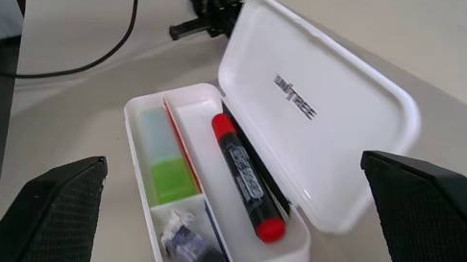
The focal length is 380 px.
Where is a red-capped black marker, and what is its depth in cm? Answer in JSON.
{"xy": [267, 223], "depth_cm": 20.1}
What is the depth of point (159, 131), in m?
0.280
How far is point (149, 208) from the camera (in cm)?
22.0
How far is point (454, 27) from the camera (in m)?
0.455
